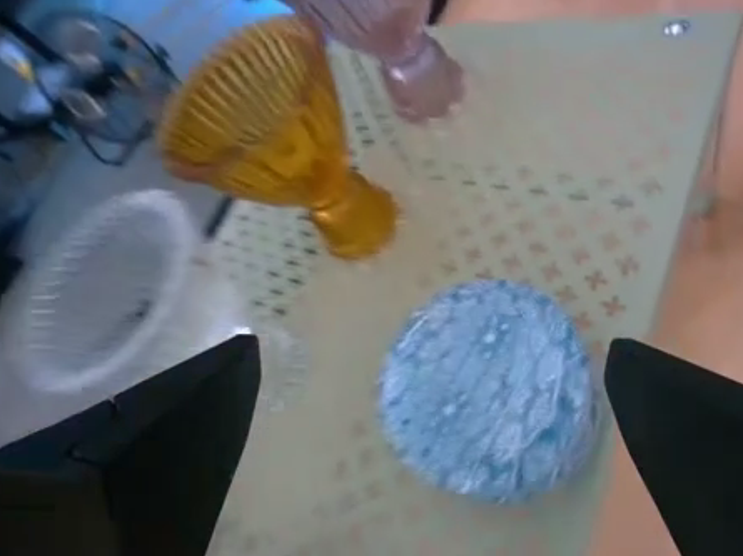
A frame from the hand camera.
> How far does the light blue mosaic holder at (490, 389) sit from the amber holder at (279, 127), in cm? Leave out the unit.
10.6
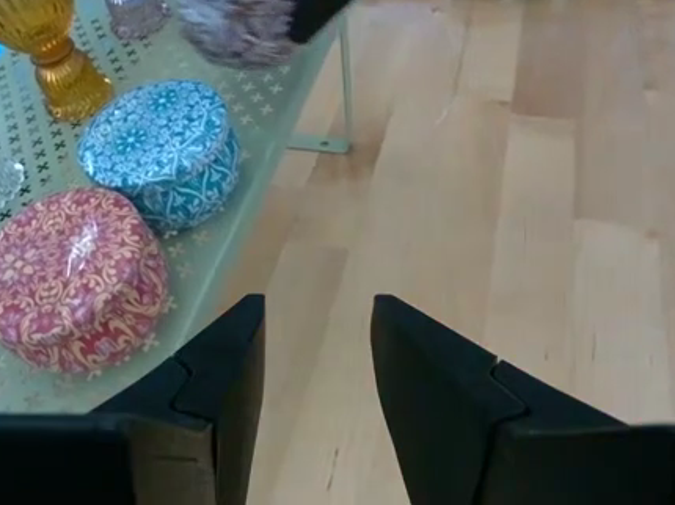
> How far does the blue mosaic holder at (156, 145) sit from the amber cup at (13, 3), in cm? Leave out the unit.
10.8
